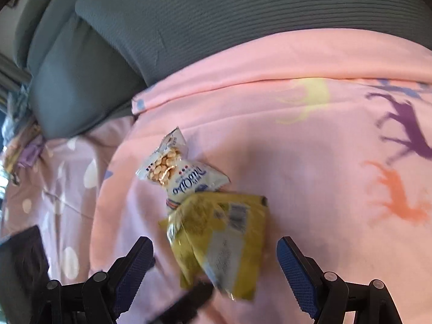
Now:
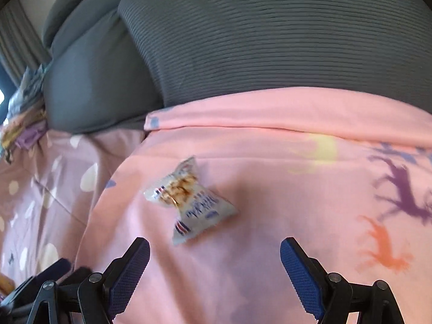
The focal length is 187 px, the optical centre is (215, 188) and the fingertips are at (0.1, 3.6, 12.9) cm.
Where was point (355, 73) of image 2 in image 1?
[331, 10]
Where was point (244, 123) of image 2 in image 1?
[225, 82]
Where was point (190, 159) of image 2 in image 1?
[173, 131]
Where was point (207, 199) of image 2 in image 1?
[193, 173]
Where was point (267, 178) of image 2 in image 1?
[259, 134]
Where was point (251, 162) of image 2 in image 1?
[240, 119]
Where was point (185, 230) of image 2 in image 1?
[178, 206]
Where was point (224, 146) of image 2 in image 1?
[210, 110]
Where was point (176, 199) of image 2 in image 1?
[160, 178]
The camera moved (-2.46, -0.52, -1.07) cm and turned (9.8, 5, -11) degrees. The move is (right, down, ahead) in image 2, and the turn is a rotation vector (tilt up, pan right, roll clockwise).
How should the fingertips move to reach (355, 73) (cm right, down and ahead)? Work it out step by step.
Match in image 1: (331, 10)
Lens distortion: too large to triangulate
Estimated depth ≈ 16.1 cm
Right of the camera ≈ 18.7 cm
Down from the camera ≈ -15.3 cm
From the fingertips = (right, down, depth) − fingertips = (18.7, -15.3, 16.1) − (0.1, 3.6, 12.9) = (18.6, -18.9, 3.2) cm
Between the fingers? no
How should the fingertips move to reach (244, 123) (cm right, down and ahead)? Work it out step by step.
Match in image 1: (225, 82)
Lens distortion: too large to triangulate
Estimated depth ≈ 25.3 cm
Right of the camera ≈ 4.1 cm
Down from the camera ≈ -9.3 cm
From the fingertips = (right, down, depth) − fingertips = (4.1, -9.3, 25.3) − (0.1, 3.6, 12.9) = (4.0, -12.9, 12.4) cm
Between the fingers? no
